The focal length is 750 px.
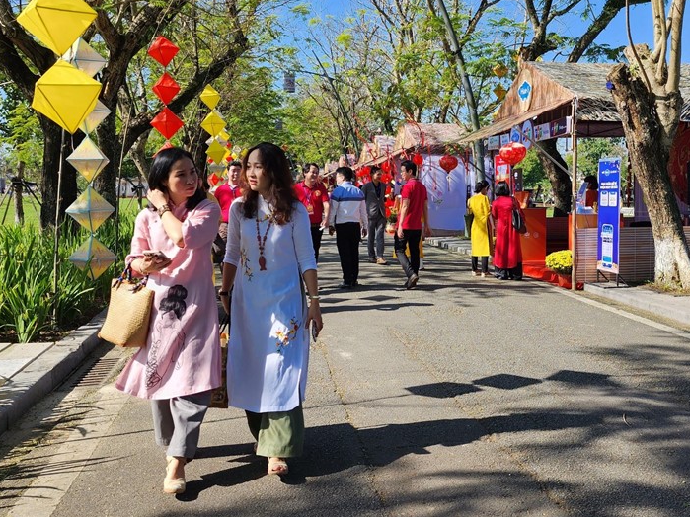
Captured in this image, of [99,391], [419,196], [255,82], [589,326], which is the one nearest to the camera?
[99,391]

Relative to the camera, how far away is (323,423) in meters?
4.72

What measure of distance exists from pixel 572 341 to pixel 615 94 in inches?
173

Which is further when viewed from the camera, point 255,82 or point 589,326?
point 255,82

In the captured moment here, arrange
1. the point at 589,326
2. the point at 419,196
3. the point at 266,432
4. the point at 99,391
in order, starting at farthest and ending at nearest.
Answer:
the point at 419,196
the point at 589,326
the point at 99,391
the point at 266,432

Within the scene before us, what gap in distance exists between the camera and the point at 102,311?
8.56 meters

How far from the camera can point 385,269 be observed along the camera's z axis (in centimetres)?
1377

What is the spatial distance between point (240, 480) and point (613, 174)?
8099 mm

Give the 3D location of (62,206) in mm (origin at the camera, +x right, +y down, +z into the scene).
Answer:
(-4770, -876, 12606)

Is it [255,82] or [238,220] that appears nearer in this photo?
[238,220]

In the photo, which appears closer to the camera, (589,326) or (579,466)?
(579,466)

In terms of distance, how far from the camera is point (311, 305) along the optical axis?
3.89m

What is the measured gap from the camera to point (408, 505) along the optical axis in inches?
137

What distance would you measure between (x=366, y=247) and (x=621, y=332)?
1289cm

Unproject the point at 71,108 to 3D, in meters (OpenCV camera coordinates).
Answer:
(-2.56, -1.41, 6.97)

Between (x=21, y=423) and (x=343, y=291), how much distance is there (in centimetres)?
626

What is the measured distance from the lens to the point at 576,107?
1060cm

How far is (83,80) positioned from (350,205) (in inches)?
194

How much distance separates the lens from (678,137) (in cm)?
1497

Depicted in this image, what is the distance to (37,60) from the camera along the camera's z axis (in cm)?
1179

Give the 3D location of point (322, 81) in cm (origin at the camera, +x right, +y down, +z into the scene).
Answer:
(-119, -930, 3918)

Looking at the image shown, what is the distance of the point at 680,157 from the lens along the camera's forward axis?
15038 millimetres

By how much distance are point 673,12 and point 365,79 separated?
21152 millimetres
